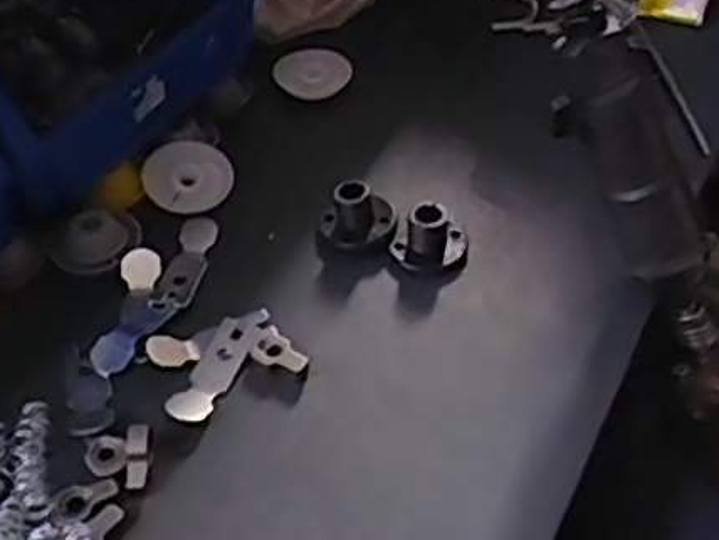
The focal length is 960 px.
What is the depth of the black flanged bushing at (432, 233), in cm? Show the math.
Opposite edges: (388, 245), (468, 245)
Real size ≈ 4.3 cm
Apparent size = 468 − 388 = 80 px
Distance = focal length × real size ÷ apparent size = 960 × 4.3 ÷ 80 = 51.6 cm
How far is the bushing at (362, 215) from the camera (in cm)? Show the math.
Opposite edges: (320, 219), (397, 219)
Real size ≈ 4.2 cm
Apparent size = 397 − 320 = 77 px
Distance = focal length × real size ÷ apparent size = 960 × 4.2 ÷ 77 = 52.4 cm
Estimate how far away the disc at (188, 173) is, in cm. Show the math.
Opposite edges: (140, 177), (235, 177)
Real size ≈ 5.4 cm
Apparent size = 235 − 140 = 95 px
Distance = focal length × real size ÷ apparent size = 960 × 5.4 ÷ 95 = 54.6 cm
